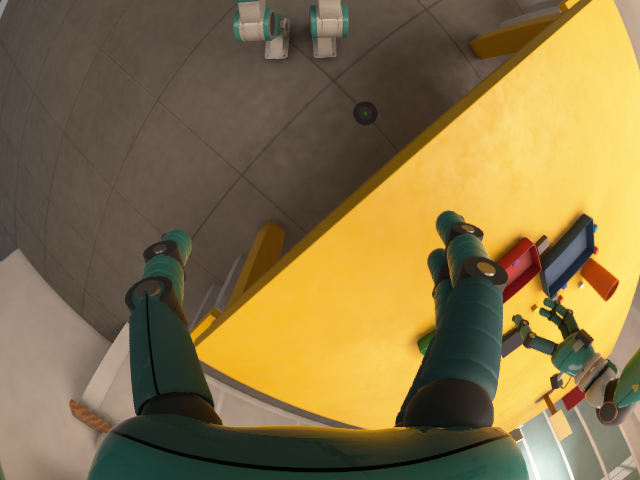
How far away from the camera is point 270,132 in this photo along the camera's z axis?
3.391 ft

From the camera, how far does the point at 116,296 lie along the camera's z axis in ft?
4.962

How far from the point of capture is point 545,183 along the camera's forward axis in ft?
1.154

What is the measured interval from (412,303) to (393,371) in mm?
259

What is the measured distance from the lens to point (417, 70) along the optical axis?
89.1 cm

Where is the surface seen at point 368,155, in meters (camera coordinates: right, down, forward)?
(0.220, -0.384, 1.089)

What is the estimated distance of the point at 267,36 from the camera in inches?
19.83

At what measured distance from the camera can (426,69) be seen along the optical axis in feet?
2.905

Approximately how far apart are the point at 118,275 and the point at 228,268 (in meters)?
0.947

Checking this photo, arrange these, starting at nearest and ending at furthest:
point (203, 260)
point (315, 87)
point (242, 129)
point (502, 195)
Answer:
point (502, 195), point (315, 87), point (242, 129), point (203, 260)

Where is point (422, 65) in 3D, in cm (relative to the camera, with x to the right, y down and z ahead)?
(46.0, -78.3, 87.7)

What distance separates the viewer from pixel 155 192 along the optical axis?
1143mm

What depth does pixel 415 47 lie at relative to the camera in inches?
32.96

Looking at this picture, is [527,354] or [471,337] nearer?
[471,337]

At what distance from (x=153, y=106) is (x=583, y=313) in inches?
83.85

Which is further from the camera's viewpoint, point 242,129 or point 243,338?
point 242,129

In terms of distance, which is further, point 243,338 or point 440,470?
point 243,338

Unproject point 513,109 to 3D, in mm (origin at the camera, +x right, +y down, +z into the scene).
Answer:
(324, -218, 294)

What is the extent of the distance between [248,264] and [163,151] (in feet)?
2.467

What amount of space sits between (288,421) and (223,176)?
8.133 ft

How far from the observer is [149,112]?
94.1 centimetres

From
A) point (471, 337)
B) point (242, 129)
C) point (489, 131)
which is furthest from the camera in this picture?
point (242, 129)

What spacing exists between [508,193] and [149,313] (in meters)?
0.510
